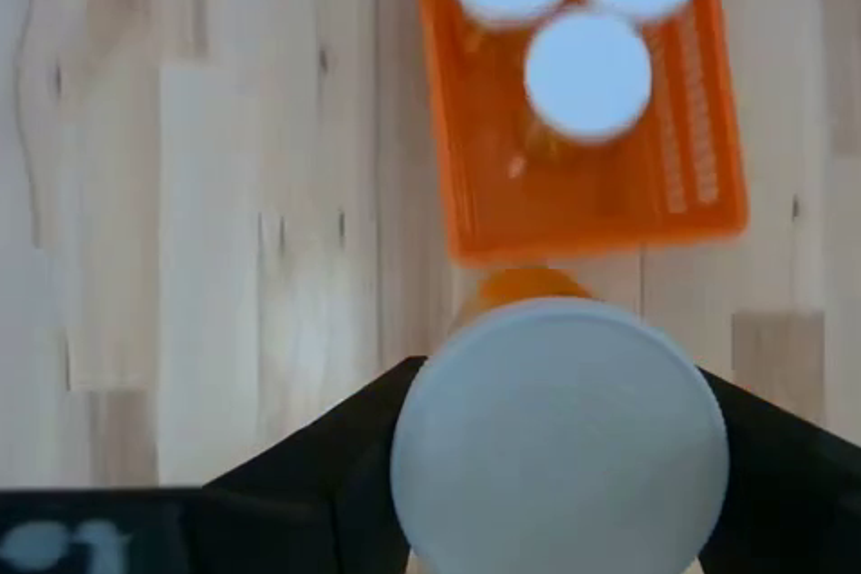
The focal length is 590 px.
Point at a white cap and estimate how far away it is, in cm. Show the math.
Pixel: (560, 453)
Edges: (394, 449), (726, 449)
Apparent size = 726 - 394 = 332 px
Physical size ≈ 4.4 cm
Distance = focal length · physical size / apparent size = 590 · 4.4 / 332 = 7.8 cm
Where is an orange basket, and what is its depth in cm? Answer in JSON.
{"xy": [549, 197], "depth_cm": 27.5}
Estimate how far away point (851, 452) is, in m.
0.068
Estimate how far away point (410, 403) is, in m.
0.076
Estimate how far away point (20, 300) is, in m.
0.256
